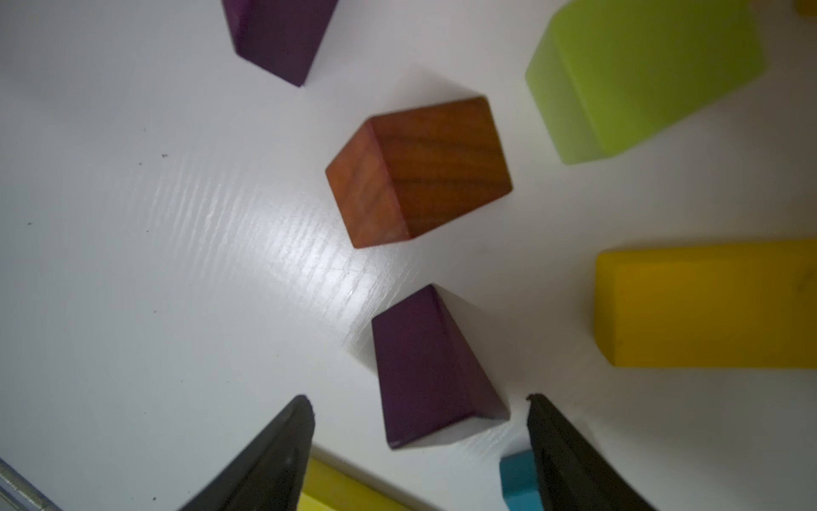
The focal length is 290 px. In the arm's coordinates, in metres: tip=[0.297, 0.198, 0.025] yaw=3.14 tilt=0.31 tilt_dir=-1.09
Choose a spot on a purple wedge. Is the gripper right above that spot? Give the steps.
Purple wedge: at (428, 367)
Going straight down, the gripper lands at: (416, 413)
Error right in the image ~ 0.004 m
Error up in the image ~ 0.016 m
Image right, in the arm's axes = (cos(yaw), sin(yaw)) = (cos(3.14), sin(3.14)) = (-1.000, 0.002)
Image up, in the arm's axes = (-sin(yaw), cos(yaw)) = (-0.002, -1.000)
Move = error right * image right + error up * image up = 0.004 * (-1.000, 0.002) + 0.016 * (-0.002, -1.000) = (-0.004, -0.016) m
Goal = tip + move = (0.297, 0.198) + (-0.004, -0.016) = (0.293, 0.182) m
Length of the move = sqrt((-0.004)**2 + (-0.016)**2) = 0.016 m
Lined up (within 0.02 m)? 0.016 < 0.02, so yes
